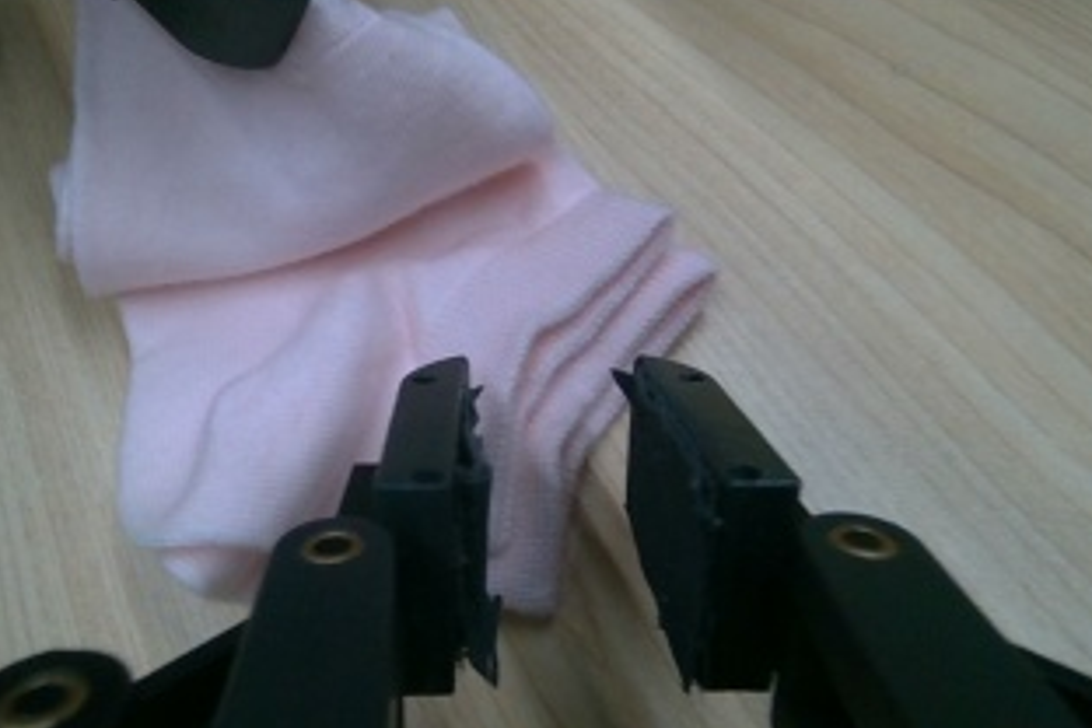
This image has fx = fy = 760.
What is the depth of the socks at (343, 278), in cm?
12.4
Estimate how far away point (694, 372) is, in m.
0.087
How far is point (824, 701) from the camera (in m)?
0.063
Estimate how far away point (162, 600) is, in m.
0.116
